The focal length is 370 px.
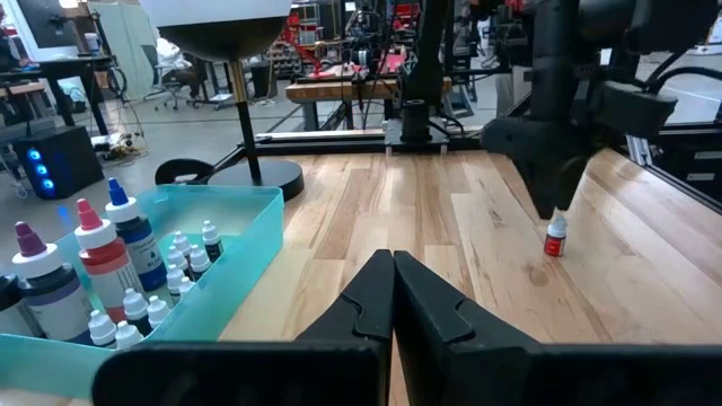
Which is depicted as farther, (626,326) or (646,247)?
(646,247)

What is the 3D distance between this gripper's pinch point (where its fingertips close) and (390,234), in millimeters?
350

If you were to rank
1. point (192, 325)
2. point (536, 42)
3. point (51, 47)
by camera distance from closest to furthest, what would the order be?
point (192, 325) < point (536, 42) < point (51, 47)

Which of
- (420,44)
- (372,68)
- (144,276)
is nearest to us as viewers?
(144,276)

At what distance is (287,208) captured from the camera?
1.792 feet

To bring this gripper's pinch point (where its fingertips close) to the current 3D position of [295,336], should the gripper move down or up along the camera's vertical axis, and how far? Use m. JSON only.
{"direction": "down", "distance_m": 0.092}

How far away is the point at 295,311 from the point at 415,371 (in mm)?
279

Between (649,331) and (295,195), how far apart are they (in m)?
0.463

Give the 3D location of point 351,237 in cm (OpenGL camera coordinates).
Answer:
(-1.5, -3.9, -45.7)

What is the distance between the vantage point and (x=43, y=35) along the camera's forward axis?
2.783 meters

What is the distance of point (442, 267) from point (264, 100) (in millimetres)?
4300

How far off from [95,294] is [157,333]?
0.194 meters

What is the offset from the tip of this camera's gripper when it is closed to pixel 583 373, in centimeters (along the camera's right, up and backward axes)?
(1.1, 0.3, 7.4)

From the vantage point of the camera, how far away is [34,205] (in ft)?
8.459

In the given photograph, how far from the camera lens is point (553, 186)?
1.159 feet

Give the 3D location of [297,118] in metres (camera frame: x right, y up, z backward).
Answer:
(-0.644, 0.847, -3.539)

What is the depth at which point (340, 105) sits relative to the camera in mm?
2187

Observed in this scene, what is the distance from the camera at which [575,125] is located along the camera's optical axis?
0.325 m

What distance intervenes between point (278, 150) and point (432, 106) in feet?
1.104

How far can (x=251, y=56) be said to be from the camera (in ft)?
1.635

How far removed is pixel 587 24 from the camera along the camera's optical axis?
0.291 metres

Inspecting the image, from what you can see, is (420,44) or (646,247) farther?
(420,44)

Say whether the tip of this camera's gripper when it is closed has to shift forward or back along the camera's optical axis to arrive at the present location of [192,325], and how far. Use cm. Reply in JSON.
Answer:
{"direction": "forward", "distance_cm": 18.0}

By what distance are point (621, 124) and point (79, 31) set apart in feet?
13.594

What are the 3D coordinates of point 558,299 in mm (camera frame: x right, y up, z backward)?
(178, -85, -331)

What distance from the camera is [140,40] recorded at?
4.373 metres

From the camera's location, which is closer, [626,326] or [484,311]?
[484,311]
